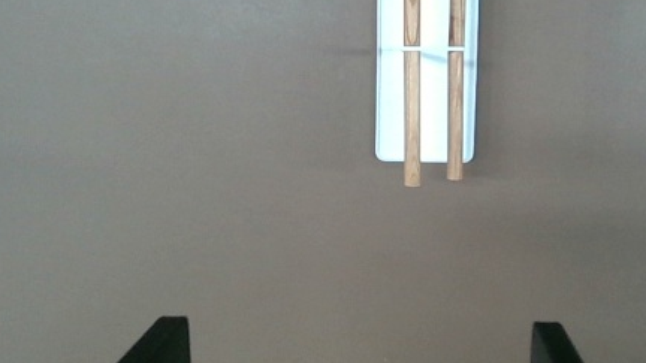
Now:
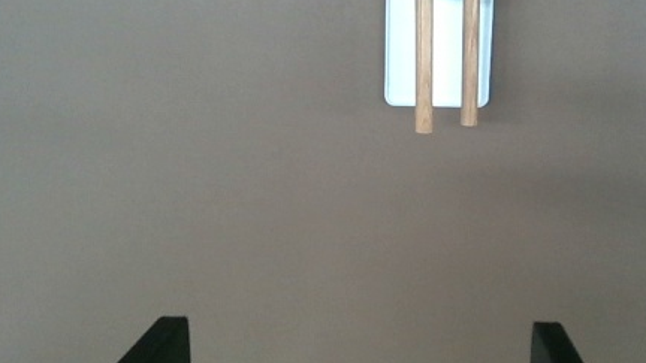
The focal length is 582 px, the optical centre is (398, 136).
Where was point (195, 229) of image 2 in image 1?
[190, 280]
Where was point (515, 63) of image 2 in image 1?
[497, 121]
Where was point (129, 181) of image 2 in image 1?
[128, 233]
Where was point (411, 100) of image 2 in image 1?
[400, 156]
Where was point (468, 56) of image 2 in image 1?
[453, 114]
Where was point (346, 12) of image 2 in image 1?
[339, 74]
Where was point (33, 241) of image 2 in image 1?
[30, 292]
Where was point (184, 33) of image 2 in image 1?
[187, 92]
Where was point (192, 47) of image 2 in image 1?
[193, 105]
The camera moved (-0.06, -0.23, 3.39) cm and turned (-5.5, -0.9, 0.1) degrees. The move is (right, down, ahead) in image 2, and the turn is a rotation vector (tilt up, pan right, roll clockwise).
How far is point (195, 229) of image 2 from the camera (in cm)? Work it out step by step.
In image 1: (190, 280)
Lens distortion: small
With the camera's turn undone = (190, 280) rotated by (5.5, 0.9, -0.1) degrees = (204, 222)
Disparity in x = 204 - 195 = 9 px, too small to triangulate
Depth by eye ~ 64.3 cm
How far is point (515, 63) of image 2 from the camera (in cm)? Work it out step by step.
In image 1: (497, 121)
Lens distortion: small
With the camera's turn undone = (497, 121) rotated by (5.5, 0.9, -0.1) degrees = (507, 64)
Disparity in x = 507 - 515 = -8 px, too small to triangulate
Depth by eye ~ 58.8 cm
